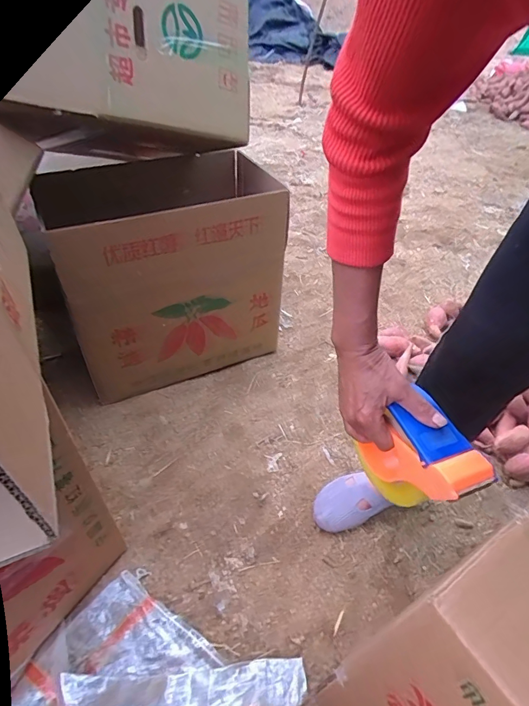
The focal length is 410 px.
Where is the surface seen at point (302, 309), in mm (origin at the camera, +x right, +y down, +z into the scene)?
(121, -138, 1322)

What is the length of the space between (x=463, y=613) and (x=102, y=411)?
88.4cm

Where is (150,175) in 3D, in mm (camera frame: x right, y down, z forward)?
(-293, -457, 1066)

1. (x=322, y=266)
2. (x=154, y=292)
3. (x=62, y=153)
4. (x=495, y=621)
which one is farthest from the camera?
(x=322, y=266)

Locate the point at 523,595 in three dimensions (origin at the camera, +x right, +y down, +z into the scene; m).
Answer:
(0.209, 0.195, 0.333)

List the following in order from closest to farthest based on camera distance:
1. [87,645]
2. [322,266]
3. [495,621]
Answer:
[495,621]
[87,645]
[322,266]

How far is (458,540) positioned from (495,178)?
232.6cm

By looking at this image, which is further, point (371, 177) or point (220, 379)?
point (220, 379)

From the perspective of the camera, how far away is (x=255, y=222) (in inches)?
34.32

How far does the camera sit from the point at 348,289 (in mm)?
436

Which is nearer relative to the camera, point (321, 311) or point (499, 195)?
point (321, 311)

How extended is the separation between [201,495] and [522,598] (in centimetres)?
61.9

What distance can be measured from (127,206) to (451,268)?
117.9cm

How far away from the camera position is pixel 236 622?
0.691 m

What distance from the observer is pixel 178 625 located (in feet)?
2.189

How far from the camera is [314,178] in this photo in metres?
2.361

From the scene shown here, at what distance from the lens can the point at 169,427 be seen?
0.972m

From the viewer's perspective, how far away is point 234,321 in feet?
3.368

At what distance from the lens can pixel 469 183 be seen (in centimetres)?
236.1

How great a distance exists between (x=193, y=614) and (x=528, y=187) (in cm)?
263.9

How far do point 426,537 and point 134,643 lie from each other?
0.565m

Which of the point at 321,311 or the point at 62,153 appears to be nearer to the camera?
the point at 62,153

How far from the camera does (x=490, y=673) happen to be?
0.293 m
